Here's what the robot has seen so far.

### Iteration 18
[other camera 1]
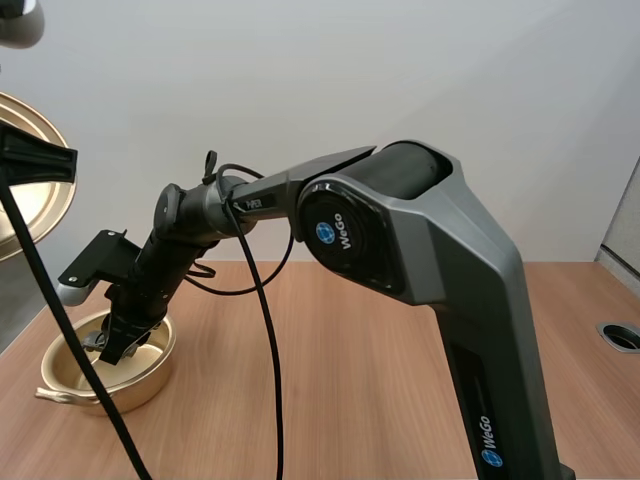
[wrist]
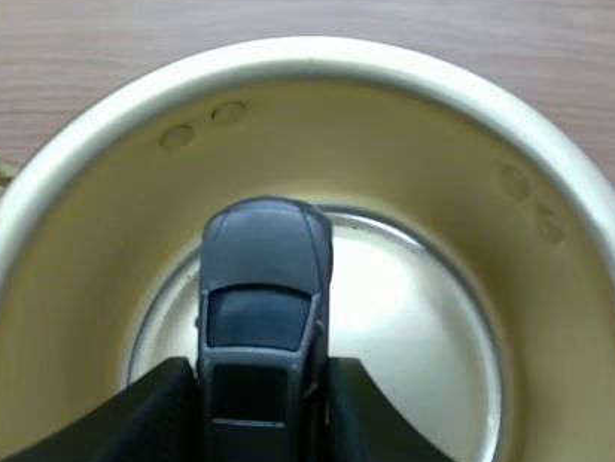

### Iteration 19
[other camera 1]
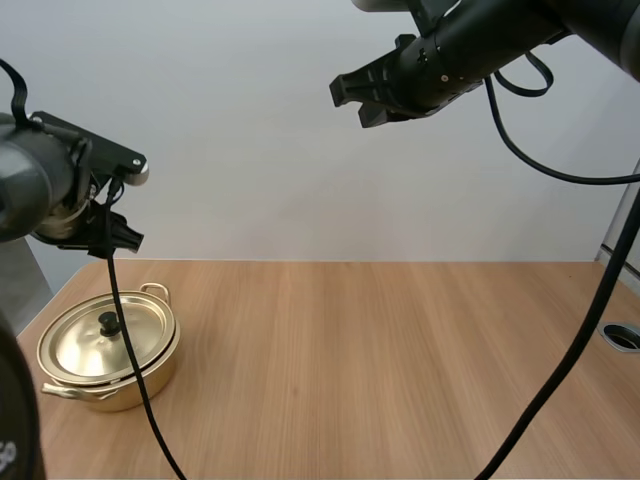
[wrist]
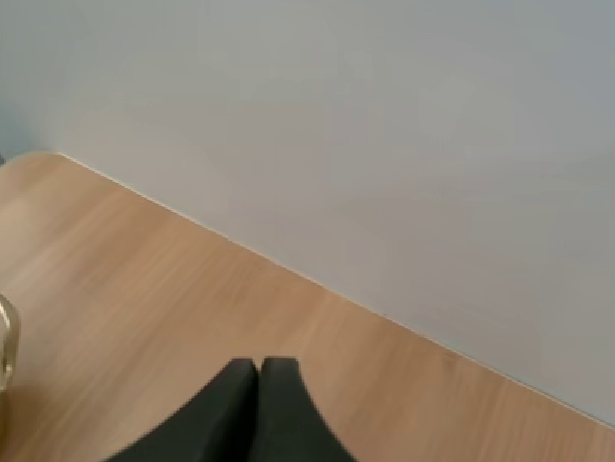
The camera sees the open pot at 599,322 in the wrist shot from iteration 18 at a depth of thirteen centimetres.
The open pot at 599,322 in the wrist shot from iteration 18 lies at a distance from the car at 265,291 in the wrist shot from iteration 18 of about eight centimetres.
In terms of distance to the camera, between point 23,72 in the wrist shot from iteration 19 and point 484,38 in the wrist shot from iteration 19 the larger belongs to point 23,72 in the wrist shot from iteration 19.
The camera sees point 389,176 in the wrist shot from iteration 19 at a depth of forty-two centimetres.
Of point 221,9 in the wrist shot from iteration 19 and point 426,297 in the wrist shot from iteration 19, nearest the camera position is point 221,9 in the wrist shot from iteration 19.
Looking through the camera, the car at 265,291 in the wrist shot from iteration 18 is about eleven centimetres away.
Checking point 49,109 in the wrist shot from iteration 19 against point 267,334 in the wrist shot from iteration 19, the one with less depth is point 267,334 in the wrist shot from iteration 19.
